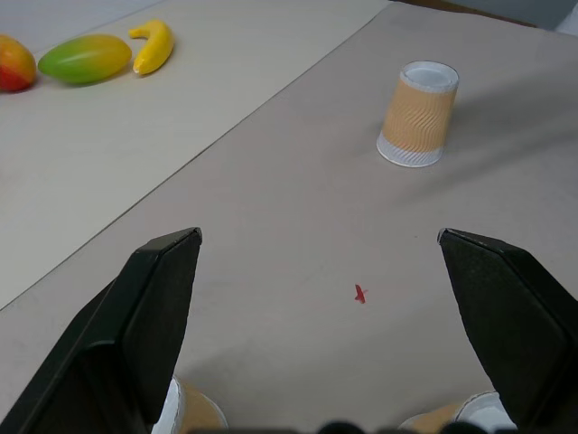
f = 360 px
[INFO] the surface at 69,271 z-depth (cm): 29
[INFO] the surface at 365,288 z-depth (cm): 27
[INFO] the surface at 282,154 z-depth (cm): 38
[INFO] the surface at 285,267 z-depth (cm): 28
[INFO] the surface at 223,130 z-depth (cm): 41
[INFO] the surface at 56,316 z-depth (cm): 26
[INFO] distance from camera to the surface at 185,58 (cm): 54
